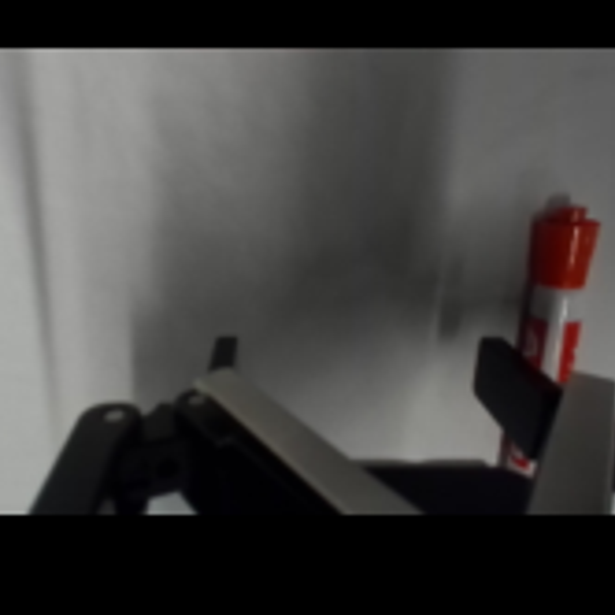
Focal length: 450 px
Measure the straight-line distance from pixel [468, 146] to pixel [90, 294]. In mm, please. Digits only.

153

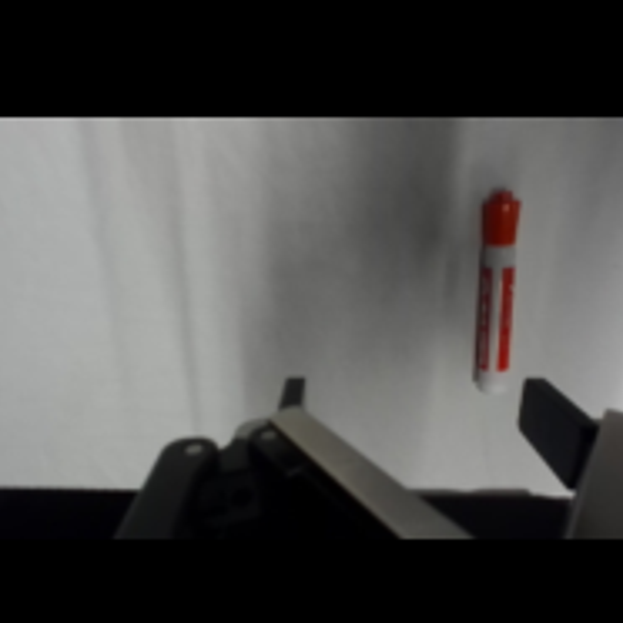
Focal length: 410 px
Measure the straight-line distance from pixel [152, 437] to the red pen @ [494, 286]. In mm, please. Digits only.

255

